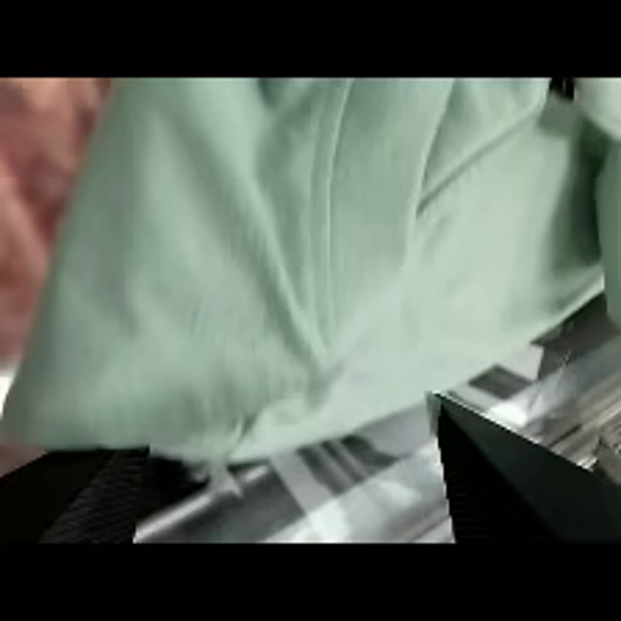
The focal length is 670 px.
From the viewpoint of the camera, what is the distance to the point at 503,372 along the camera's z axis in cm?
34.6

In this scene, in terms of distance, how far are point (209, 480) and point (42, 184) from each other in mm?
130

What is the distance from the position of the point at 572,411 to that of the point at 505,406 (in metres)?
0.117

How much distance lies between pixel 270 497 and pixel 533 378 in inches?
7.10

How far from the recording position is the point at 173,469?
0.220 meters

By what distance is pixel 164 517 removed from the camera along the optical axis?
23.1 centimetres

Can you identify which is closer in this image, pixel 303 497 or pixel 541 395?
pixel 303 497

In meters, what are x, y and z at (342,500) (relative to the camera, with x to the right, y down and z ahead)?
(0.024, 0.081, 0.301)

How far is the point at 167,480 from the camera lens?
221 mm

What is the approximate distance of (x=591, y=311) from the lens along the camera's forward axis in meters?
0.374

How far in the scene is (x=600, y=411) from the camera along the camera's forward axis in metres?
0.486

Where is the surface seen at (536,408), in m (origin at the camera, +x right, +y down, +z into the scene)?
(0.148, 0.052, 0.398)

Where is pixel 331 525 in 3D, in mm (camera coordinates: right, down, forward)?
(19, 95, 310)

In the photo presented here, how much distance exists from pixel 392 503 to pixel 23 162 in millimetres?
259

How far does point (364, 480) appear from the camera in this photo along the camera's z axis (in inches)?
12.03

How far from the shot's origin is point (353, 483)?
0.302m

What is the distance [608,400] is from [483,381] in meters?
0.207

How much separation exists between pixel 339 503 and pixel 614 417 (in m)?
0.289

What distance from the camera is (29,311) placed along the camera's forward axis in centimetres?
15.5
